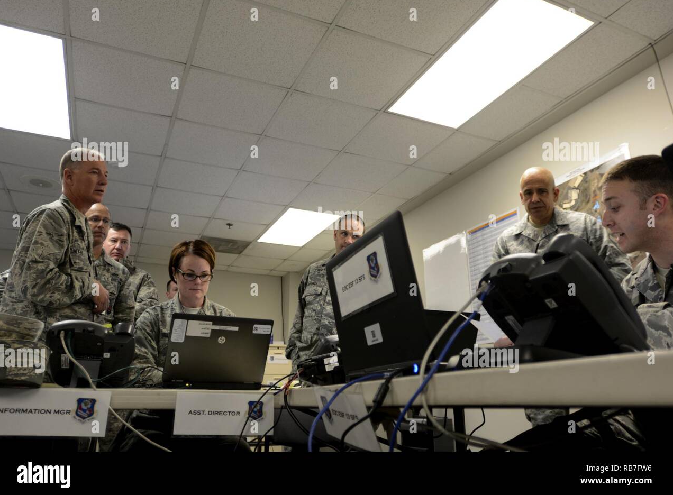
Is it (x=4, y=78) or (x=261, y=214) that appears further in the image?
(x=261, y=214)

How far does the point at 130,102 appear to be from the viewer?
282 cm

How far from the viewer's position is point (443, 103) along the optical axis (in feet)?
9.48

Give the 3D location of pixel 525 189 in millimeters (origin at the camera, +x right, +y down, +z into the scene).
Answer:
(1042, -319, 2506)

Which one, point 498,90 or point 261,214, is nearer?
point 498,90

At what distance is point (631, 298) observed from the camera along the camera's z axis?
1469 mm

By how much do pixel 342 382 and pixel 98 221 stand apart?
2.04m

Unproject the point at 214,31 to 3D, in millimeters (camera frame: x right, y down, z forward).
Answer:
(-616, -1088, 2284)

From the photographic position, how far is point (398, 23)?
224 centimetres

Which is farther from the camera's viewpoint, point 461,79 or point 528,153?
point 528,153

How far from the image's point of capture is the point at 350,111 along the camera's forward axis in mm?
2933

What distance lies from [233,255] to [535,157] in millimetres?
3965

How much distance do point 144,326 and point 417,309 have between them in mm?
1465

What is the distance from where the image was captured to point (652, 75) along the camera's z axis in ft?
8.30

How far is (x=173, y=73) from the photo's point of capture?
258 cm

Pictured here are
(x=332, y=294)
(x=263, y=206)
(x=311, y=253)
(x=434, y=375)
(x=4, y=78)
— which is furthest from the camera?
(x=311, y=253)

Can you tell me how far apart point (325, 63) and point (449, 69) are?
706mm

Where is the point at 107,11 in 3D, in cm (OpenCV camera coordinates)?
(-109, -112, 216)

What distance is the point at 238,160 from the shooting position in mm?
3560

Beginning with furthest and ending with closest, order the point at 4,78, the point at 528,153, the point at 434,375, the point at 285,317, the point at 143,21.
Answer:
the point at 285,317
the point at 528,153
the point at 4,78
the point at 143,21
the point at 434,375

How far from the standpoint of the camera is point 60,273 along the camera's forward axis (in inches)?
65.3

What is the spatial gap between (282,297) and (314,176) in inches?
138
